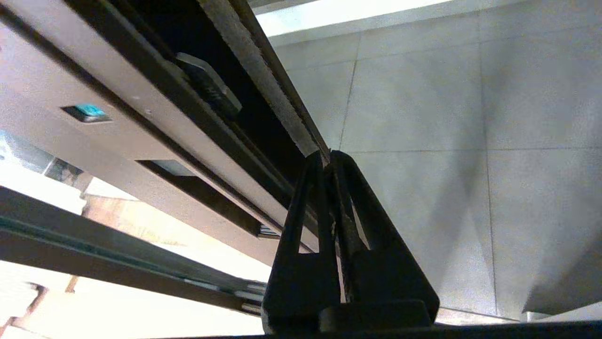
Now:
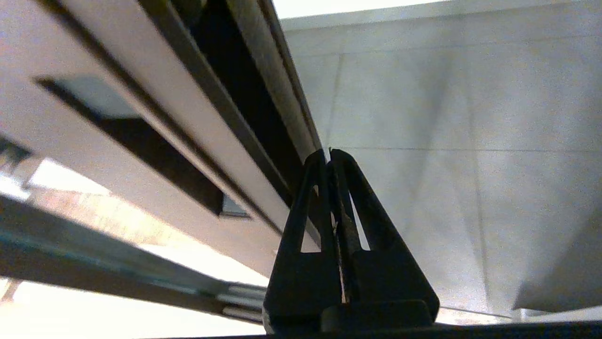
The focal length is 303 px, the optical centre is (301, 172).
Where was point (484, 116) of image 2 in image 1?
[498, 114]
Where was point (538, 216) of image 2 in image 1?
[553, 217]
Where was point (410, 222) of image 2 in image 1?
[419, 223]
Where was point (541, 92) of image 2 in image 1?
[561, 86]
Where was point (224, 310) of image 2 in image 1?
[242, 307]
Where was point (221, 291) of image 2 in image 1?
[240, 289]
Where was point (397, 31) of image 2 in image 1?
[411, 33]
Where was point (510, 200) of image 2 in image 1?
[523, 200]
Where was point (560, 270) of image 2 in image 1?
[576, 274]
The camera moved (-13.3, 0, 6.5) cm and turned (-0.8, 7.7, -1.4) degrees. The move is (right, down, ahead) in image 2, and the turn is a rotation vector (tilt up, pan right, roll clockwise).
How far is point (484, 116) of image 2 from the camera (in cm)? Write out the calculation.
In image 1: (498, 114)
Lens distortion: small
Corrected for the turn = (498, 114) rotated by (0.8, -7.7, 1.4) degrees = (446, 118)
Shift in x = 446 - 484 = -38 px
Pixels from centre = 446 - 301 = 145 px
Depth = (focal length * move right - pixels from centre * move ahead) / shift = (303 * (-13.3) - 145 * 6.5) / (-38) = (-4029.9 - 942.5) / (-38) = -4972.4 / (-38) = 130.9 cm
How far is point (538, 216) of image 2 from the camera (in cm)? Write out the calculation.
In image 1: (553, 217)
Lens distortion: small
Corrected for the turn = (553, 217) rotated by (0.8, -7.7, 1.4) degrees = (489, 214)
Shift in x = 489 - 538 = -49 px
Pixels from centre = 489 - 301 = 188 px
Depth = (focal length * move right - pixels from centre * move ahead) / shift = (303 * (-13.3) - 188 * 6.5) / (-49) = (-4029.9 - 1222) / (-49) = -5251.9 / (-49) = 107.2 cm
